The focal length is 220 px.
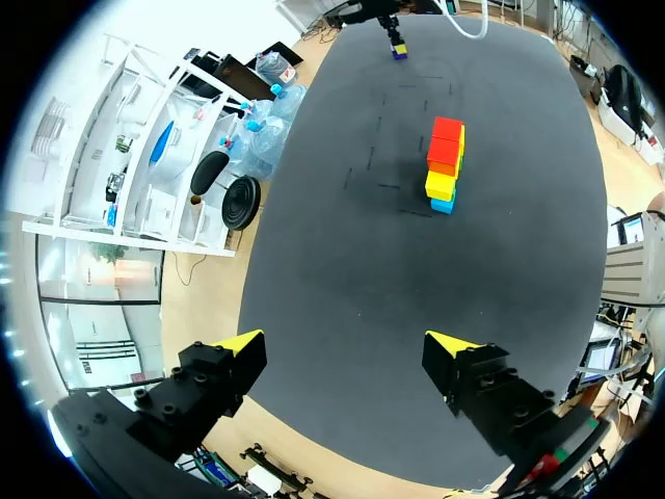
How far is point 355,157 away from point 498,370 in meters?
0.377

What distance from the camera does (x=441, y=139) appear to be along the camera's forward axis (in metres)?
0.190

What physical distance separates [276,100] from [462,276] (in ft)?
4.404

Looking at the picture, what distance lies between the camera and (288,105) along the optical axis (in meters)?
1.010

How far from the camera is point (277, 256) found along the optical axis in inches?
16.25

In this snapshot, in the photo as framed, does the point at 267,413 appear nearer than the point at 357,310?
No

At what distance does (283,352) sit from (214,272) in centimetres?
165.0

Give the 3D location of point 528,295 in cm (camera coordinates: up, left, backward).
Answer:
(-5.9, -26.5, -22.5)

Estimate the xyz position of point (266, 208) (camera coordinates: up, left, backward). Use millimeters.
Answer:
(98, 163, -440)

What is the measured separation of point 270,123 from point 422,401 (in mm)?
1322

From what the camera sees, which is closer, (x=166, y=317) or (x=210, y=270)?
(x=210, y=270)

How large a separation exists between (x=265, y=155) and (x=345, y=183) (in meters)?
0.960

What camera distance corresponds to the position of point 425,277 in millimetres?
297

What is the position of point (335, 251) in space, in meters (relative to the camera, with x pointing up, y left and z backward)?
(0.005, 0.013, -0.362)

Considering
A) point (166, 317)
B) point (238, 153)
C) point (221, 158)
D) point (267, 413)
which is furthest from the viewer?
point (166, 317)

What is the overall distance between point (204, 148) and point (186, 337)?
2.011 meters

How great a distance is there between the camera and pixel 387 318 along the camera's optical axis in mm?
315

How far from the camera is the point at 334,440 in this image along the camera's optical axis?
0.322 metres

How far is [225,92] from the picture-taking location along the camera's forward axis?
3.368 ft

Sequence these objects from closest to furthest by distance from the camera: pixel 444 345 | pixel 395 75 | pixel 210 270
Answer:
pixel 444 345, pixel 395 75, pixel 210 270

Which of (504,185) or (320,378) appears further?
(320,378)

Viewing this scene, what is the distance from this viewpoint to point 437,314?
0.929 feet

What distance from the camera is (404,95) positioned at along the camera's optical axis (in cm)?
33.2
